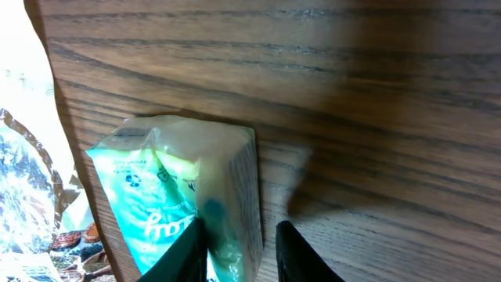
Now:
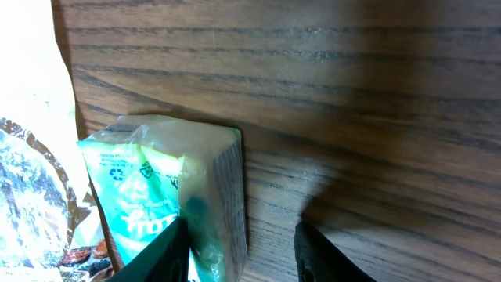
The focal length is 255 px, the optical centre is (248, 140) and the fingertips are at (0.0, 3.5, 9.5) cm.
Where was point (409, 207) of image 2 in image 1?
[401, 177]
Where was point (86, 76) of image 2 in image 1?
[62, 50]
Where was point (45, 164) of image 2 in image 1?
[27, 146]
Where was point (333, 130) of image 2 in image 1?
[322, 97]
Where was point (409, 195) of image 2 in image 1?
[401, 164]
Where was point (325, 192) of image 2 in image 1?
[316, 165]
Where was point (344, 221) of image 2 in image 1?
[336, 194]
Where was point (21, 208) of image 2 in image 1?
[4, 192]
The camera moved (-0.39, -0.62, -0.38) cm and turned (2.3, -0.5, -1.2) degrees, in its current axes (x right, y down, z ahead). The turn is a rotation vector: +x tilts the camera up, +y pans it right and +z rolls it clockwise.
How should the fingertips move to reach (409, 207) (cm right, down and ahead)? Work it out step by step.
In image 1: (401, 177)
Lens distortion: small, but the parallax is too slight for a reliable depth
Estimated depth ≈ 7.9 cm
Right of the camera = (x − centre x) × depth / focal length = (409 − 248) × 7.9 / 255 = 5.0 cm
Down from the camera = (y − centre y) × depth / focal length = (207 − 140) × 7.9 / 255 = 2.1 cm
Offset = (right, down, depth) − fingertips = (5.0, 2.1, 7.9) − (0.0, 3.5, 9.5) = (5.0, -1.4, -1.6) cm
Between the fingers? no
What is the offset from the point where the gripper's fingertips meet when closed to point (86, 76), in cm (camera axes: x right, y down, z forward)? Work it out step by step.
In image 1: (62, 50)
Lens distortion: small
Corrected for the turn = (62, 50) rotated by (-2.3, 0.5, 1.2) degrees = (70, 58)
Parallax in y = 58 − 76 = -18 px
Pixels from centre = 58 − 140 = -82 px
Depth = (focal length × move down − pixels from centre × move ahead) / parallax = (255 × (-0.62) − (-82) × (-0.38)) / (-18) = (-158.1 − 31.16) / (-18) = -189.26 / (-18) = 10.5 cm
Right of the camera = (x − centre x) × depth / focal length = (86 − 248) × 10.5 / 255 = -6.7 cm
Down from the camera = (y − centre y) × depth / focal length = (76 − 140) × 10.5 / 255 = -2.6 cm
Offset = (right, down, depth) − fingertips = (-6.7, -2.6, 10.5) − (0.0, 3.5, 9.5) = (-6.7, -6.1, 1.0) cm
Between the fingers? no
